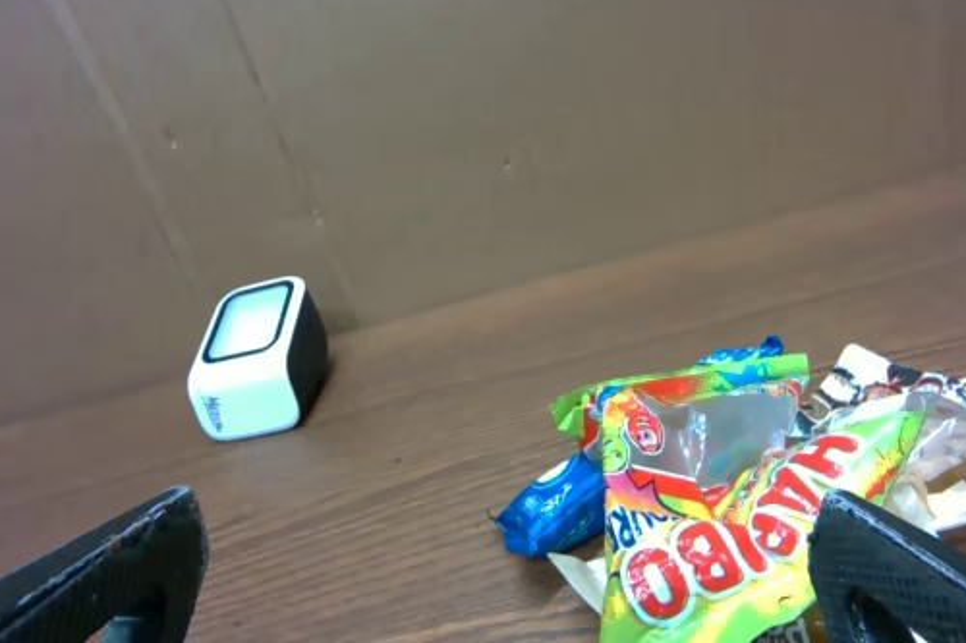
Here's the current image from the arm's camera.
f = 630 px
<question>Along the gripper's pointing direction, how far is the fingertip plane from the blue packet? Roughly is fine.</question>
<answer>16 cm</answer>
<question>Left of the end effector or right of it, where's the blue packet?</question>
<answer>Right</answer>
